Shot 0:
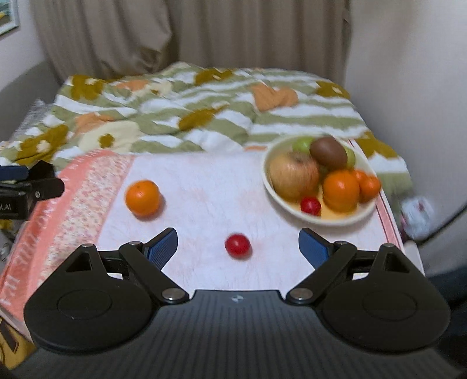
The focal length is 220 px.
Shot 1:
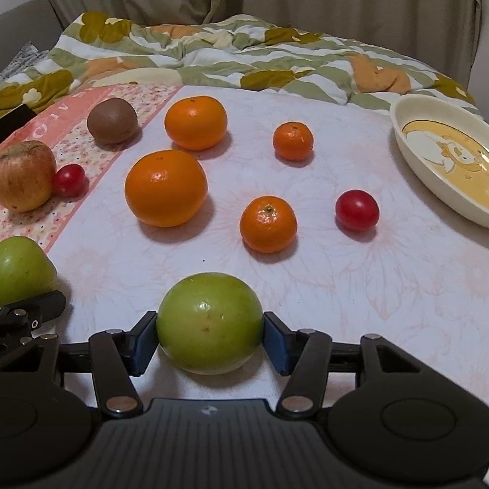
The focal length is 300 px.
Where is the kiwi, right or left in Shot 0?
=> Right
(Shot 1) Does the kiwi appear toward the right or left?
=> Left
